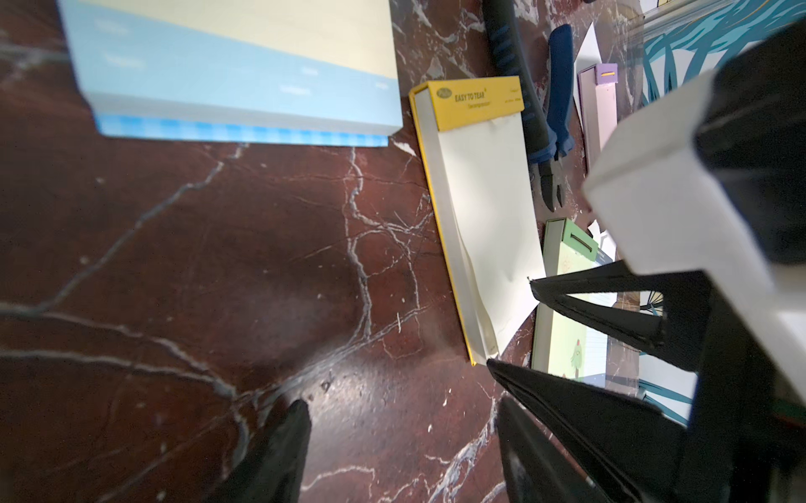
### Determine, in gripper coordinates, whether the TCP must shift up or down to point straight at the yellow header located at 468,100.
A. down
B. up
B. up

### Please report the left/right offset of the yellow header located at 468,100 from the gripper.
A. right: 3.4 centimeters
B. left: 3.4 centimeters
A. right: 3.4 centimeters

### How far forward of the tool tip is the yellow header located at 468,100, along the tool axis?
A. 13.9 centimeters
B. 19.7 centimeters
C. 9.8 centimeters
C. 9.8 centimeters

